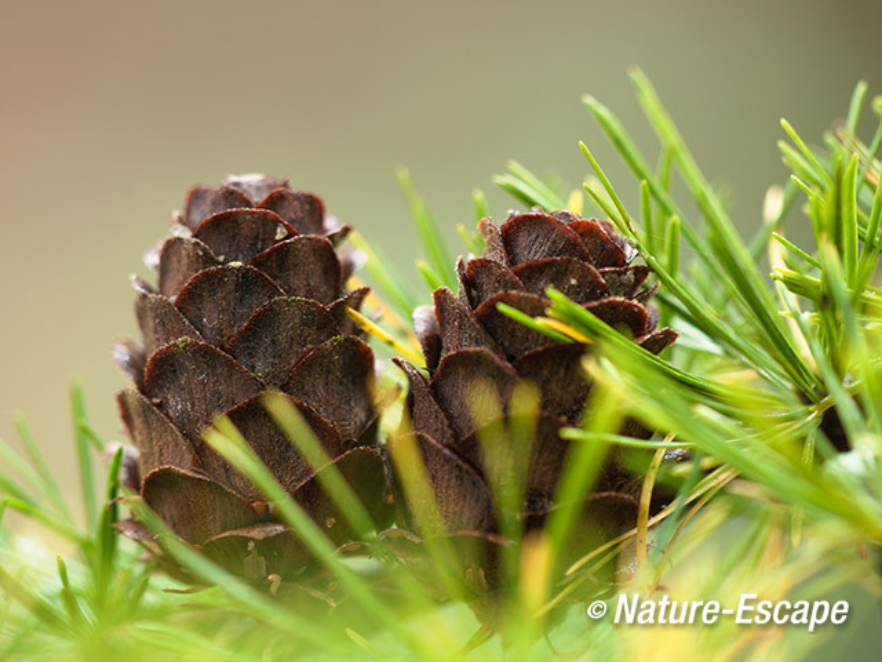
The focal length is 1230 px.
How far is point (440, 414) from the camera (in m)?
0.090
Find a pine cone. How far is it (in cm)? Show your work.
Location: (239, 355)
Endpoints: (244, 570), (250, 175)
Apparent size = √((250 - 244)² + (570 - 175)²) = 395 px
Actual size ≈ 3.1 cm
Depth = focal length · actual size / apparent size = 1230 · 3.1 / 395 = 9.7 cm
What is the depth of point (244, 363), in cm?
9.6
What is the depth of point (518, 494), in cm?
8.7
